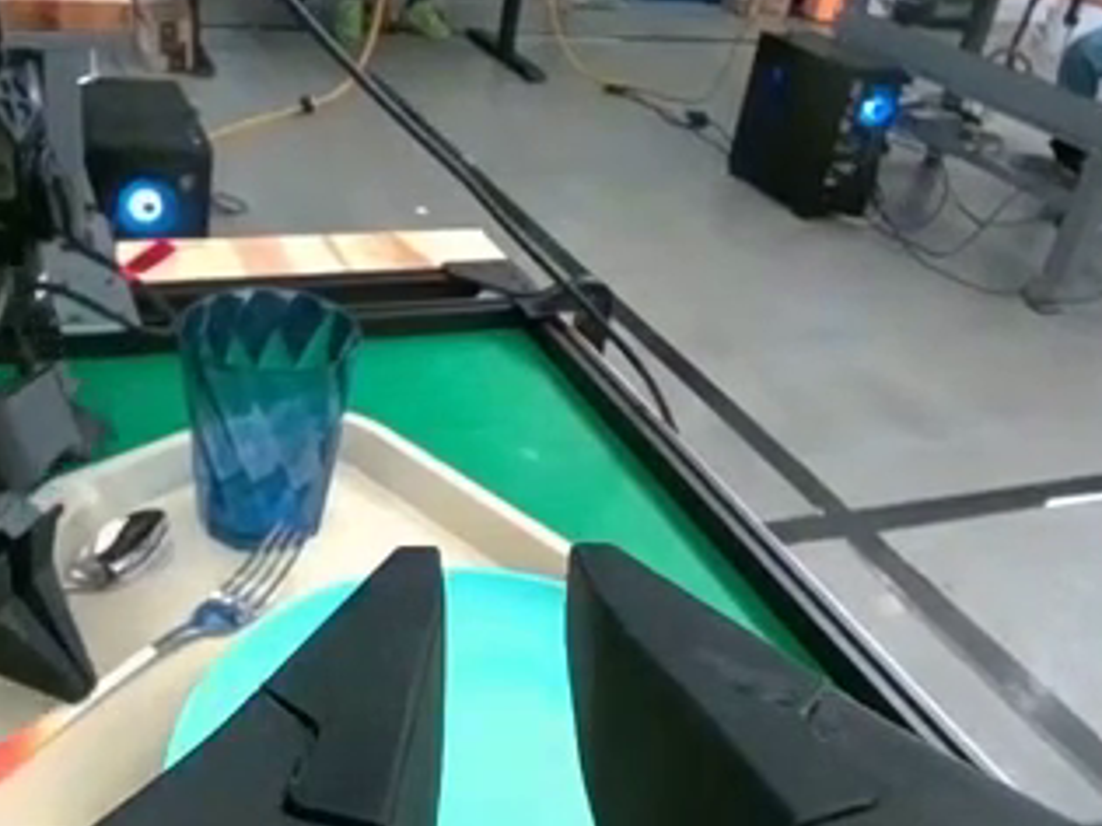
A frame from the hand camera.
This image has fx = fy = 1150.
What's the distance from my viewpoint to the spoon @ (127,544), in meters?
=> 0.568 meters
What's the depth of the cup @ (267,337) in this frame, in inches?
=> 23.2 inches
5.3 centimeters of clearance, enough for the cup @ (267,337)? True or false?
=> false
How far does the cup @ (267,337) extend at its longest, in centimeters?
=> 12.3 centimeters
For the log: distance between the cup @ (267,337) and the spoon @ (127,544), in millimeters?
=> 125 millimeters
